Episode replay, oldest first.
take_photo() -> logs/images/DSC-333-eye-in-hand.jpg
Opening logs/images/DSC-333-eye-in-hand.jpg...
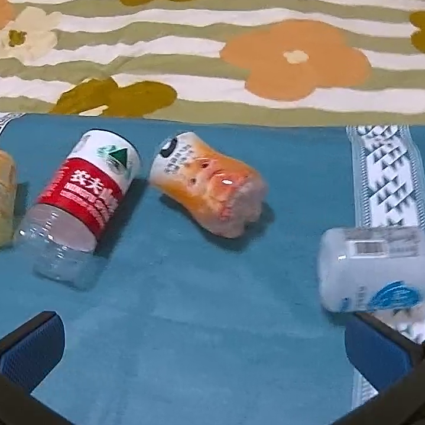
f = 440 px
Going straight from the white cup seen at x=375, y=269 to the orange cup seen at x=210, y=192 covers 131 millimetres.
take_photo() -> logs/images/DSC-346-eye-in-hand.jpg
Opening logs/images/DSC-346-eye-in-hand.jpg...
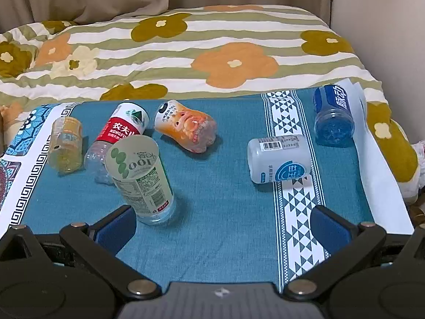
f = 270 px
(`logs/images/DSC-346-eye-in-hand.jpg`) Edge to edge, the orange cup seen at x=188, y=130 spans 54 millimetres.
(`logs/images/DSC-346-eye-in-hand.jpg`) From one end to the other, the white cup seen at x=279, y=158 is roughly 81 millimetres.
